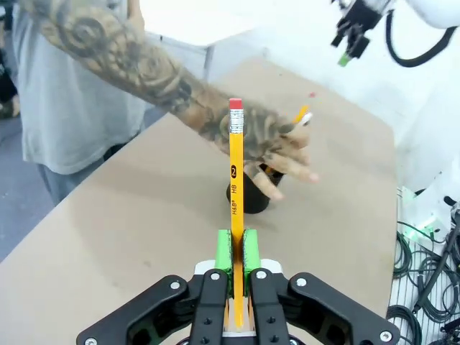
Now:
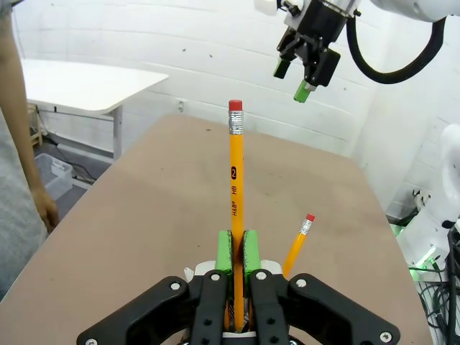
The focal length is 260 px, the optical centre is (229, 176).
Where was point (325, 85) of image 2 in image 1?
[358, 57]
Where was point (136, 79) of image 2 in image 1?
[229, 25]
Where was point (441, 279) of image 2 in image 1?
[434, 250]
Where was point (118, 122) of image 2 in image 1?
[210, 57]
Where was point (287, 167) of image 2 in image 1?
[331, 114]
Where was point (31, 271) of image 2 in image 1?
[147, 133]
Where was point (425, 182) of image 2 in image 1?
out of view
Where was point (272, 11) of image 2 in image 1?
[326, 6]
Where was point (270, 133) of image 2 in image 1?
[339, 93]
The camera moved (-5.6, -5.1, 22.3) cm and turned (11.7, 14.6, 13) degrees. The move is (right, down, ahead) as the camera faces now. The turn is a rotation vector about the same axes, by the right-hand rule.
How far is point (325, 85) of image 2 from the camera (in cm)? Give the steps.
In image 1: (358, 57)
Lens distortion: too large to triangulate
Depth by eye ≈ 35.9 cm
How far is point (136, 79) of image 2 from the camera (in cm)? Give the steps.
In image 1: (229, 25)
Lens distortion: too large to triangulate
Depth by eye ≈ 96.2 cm
